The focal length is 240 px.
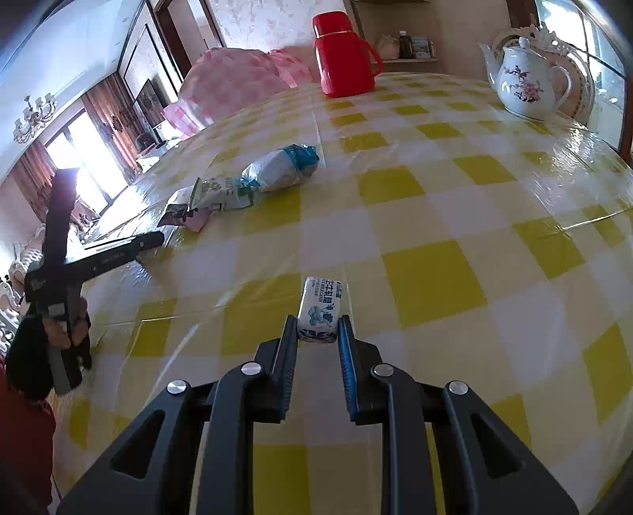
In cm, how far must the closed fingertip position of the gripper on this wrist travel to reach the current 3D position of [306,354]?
1.6

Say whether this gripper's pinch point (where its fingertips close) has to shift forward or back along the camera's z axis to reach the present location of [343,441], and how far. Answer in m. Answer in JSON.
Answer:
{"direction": "back", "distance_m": 0.037}

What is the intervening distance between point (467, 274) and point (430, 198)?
0.080 metres

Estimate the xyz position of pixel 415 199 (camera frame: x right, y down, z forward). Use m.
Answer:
(0.081, -0.053, 0.186)

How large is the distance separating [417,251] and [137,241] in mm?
263

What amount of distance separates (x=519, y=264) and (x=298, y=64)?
139.0cm

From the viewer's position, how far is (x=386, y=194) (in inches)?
7.83

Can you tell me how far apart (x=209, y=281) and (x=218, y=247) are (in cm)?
4.0

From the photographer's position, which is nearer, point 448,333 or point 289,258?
point 448,333

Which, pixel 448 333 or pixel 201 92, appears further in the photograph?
pixel 201 92

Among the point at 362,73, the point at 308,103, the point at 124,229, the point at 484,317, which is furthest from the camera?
the point at 308,103

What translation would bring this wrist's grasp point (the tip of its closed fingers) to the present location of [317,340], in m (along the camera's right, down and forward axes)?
(-0.002, 0.001, -0.017)

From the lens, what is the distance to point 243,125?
520mm

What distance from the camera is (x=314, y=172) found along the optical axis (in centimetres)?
25.4

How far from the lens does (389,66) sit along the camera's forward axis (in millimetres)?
854

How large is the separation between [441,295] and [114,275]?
1.196 ft

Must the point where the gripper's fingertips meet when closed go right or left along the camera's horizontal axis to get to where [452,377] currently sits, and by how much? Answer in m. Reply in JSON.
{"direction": "right", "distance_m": 0.065}

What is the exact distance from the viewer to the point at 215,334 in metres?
0.150

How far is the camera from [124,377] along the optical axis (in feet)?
0.457

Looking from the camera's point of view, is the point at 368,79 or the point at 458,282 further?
the point at 368,79

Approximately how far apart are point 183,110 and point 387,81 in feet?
3.097

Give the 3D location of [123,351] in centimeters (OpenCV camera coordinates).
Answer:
(-17.8, 8.1, 15.7)

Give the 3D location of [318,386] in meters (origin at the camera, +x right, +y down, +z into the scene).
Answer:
(0.000, 0.064, 0.114)

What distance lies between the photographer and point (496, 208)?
157 mm

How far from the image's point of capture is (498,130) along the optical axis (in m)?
0.243

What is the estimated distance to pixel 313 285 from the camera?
13.0 cm

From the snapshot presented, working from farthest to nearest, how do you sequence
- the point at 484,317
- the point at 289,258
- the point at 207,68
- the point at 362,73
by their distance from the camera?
the point at 207,68 > the point at 362,73 > the point at 289,258 > the point at 484,317
